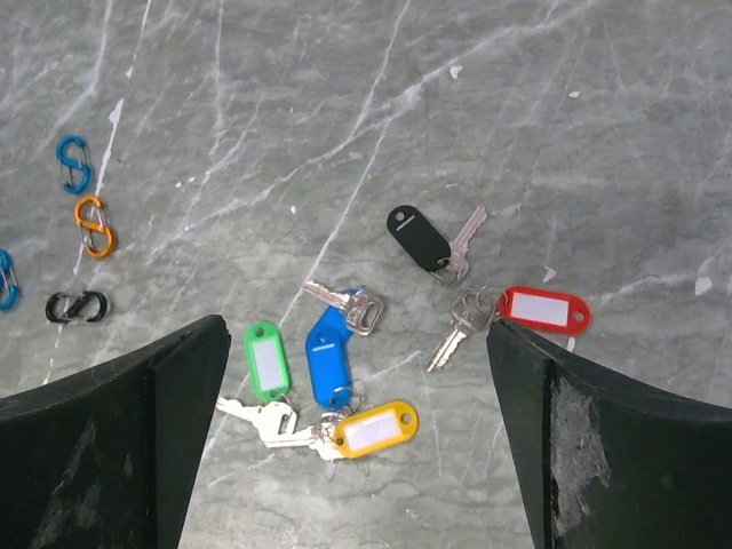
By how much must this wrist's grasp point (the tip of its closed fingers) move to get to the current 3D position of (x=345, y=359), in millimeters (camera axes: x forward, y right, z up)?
(119, -14, -36)

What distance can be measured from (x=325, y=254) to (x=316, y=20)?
181 millimetres

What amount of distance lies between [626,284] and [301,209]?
200 mm

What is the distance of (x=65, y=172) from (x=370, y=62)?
0.822 feet

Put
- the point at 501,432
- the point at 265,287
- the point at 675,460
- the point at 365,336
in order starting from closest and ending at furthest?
the point at 675,460, the point at 501,432, the point at 365,336, the point at 265,287

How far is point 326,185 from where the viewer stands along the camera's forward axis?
0.977 feet

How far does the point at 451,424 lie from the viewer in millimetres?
248

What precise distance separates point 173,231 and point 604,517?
30.8 centimetres

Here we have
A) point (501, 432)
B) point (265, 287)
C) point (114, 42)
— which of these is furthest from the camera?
point (114, 42)

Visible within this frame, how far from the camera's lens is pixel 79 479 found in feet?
0.24

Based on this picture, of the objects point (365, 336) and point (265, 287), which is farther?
point (265, 287)

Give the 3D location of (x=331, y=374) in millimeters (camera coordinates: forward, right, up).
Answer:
(263, -25, -60)

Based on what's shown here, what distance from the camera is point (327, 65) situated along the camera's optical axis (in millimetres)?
319

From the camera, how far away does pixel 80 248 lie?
329 mm

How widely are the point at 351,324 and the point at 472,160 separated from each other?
12.6 cm

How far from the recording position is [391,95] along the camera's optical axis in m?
0.30

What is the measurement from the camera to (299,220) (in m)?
0.30

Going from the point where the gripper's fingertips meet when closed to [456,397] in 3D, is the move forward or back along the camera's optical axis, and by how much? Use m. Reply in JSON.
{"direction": "forward", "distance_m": 0.101}

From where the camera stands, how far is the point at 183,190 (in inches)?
12.64

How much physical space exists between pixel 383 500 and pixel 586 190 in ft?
0.69

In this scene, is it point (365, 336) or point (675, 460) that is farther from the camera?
point (365, 336)

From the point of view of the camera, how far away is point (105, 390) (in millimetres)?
87

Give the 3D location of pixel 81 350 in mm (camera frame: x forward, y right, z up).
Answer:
(309, -203, -55)

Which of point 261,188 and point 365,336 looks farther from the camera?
point 261,188

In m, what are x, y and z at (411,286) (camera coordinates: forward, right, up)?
(0.271, 0.022, -0.009)

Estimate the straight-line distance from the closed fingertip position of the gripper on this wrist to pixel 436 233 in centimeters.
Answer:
13.3

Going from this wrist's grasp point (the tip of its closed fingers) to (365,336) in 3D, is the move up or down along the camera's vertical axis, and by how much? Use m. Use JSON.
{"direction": "down", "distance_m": 0.022}
